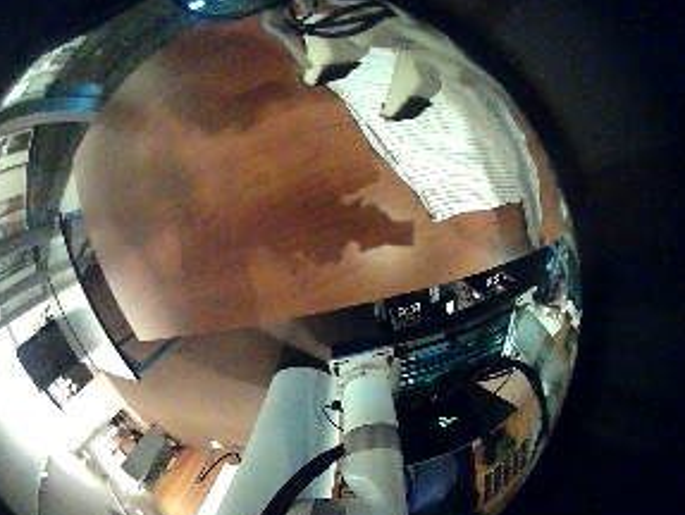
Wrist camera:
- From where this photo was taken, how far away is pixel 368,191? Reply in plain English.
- 220 mm or so.
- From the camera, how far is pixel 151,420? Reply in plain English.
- That's 1388 mm.
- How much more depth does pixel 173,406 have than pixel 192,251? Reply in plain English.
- Roughly 1012 mm.
